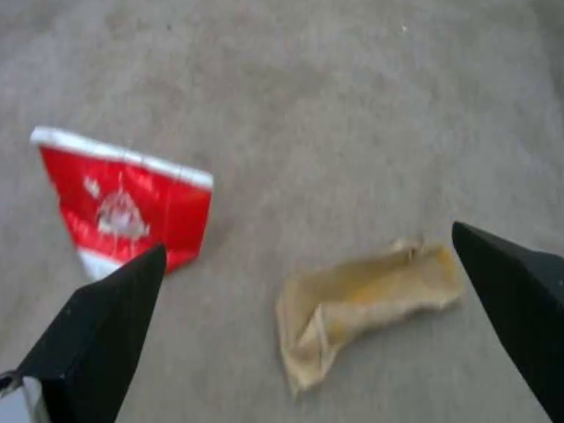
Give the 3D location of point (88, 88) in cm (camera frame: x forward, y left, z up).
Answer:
(48.5, 26.4, 12.5)

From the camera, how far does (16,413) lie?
6.5 cm

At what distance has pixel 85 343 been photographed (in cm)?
7.9

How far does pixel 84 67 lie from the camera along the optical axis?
19.95 inches

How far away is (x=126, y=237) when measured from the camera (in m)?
0.34

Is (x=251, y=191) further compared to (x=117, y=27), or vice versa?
(x=117, y=27)

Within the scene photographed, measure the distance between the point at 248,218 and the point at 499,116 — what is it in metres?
0.40

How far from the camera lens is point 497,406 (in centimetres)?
31.6

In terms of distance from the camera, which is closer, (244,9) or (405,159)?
(405,159)

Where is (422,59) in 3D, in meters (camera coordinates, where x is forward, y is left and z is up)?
(0.599, -0.236, 0.191)

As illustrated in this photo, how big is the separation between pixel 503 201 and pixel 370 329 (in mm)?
237

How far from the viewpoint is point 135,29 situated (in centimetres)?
56.9

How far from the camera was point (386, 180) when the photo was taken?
44.7 cm

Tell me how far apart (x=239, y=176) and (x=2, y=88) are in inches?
13.12

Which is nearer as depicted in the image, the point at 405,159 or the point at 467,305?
the point at 467,305

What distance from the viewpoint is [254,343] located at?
0.33 meters

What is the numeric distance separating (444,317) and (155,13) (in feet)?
1.82
